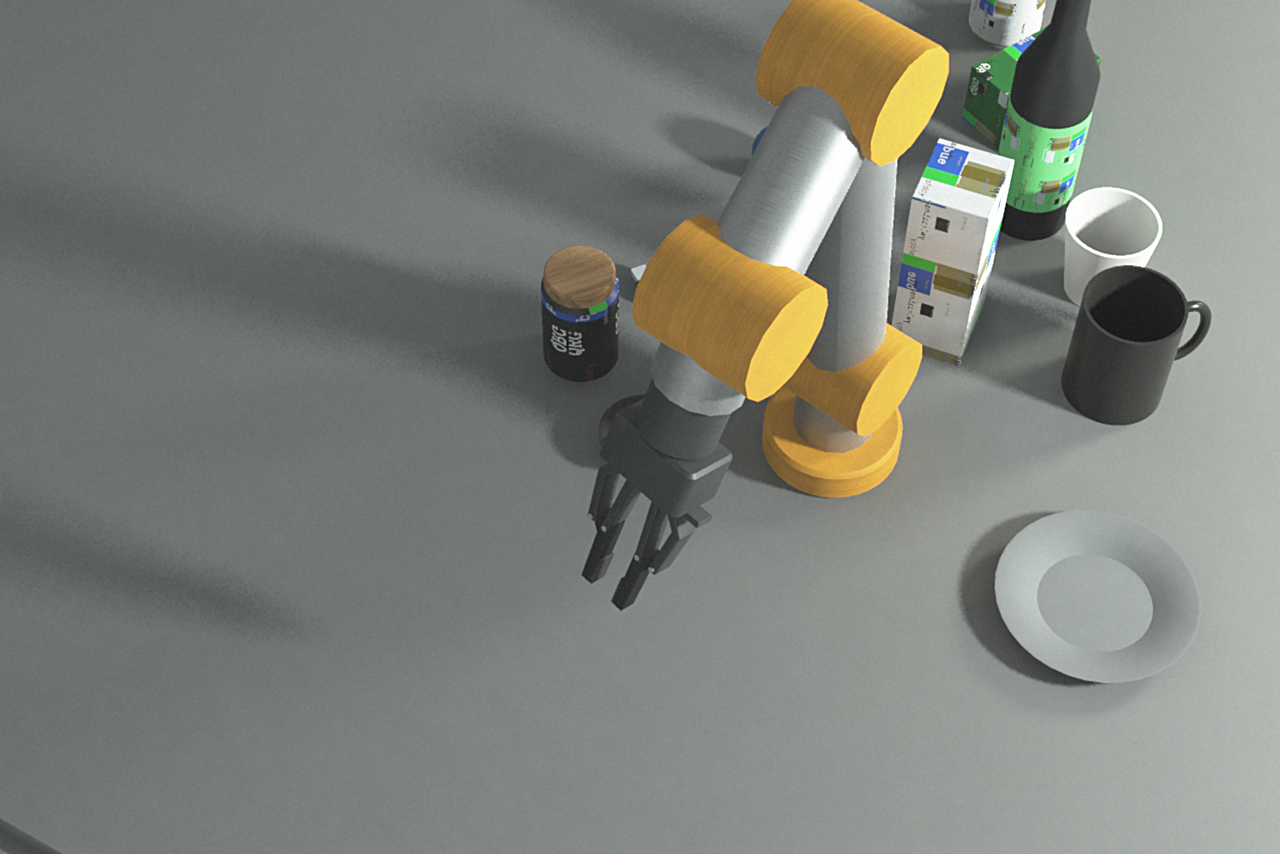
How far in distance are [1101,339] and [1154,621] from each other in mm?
247

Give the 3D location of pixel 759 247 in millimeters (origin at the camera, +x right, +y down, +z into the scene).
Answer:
(82, -122, 1465)

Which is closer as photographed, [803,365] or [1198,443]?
[803,365]

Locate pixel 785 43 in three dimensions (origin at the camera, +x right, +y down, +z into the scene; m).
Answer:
(0.101, -0.266, 1.491)

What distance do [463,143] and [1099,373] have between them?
0.673 m

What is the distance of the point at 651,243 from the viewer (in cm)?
205.8

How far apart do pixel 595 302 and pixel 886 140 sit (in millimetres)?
437

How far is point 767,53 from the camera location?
149.8cm

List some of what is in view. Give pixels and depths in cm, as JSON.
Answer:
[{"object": "cup", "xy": [1107, 234], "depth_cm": 201.9}, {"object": "mug", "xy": [1122, 367], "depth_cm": 186.6}]

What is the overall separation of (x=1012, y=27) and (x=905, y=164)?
205mm

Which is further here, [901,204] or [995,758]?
[901,204]

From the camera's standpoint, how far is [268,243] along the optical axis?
205.3cm

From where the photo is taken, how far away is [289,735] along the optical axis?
1733mm

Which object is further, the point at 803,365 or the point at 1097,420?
the point at 1097,420

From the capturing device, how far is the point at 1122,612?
180.7cm

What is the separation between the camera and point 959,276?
1.880 m

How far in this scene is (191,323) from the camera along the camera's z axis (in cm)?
199.3

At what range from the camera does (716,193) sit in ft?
6.885
